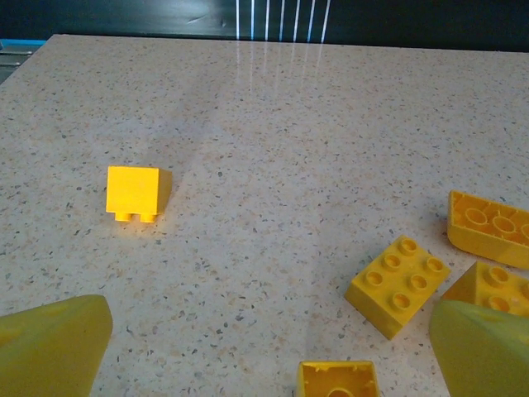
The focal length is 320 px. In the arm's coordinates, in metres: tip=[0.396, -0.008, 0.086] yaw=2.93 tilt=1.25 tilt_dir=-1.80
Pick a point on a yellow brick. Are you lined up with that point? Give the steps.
Yellow brick: pixel (397, 285)
Going straight down, the gripper lands at: (258, 387)
Offset right in the image ≈ 0.070 m
Offset up in the image ≈ 0.044 m
Image right, in the arm's axes = (cos(yaw), sin(yaw)) = (cos(2.93), sin(2.93)) = (-0.978, 0.210)
Image up, in the arm's axes = (-sin(yaw), cos(yaw)) = (-0.210, -0.978)
Move = offset right × image right + offset up × image up = 0.070 × (-0.978, 0.210) + 0.044 × (-0.210, -0.978) = (-0.078, -0.028) m
Goal = tip + move = (0.396, -0.008) + (-0.078, -0.028) = (0.318, -0.036) m
Length of the move = √((-0.078)² + (-0.028)²) = 0.083 m
Lined up (within 0.02 m)? 0.083 ≥ 0.02, so no
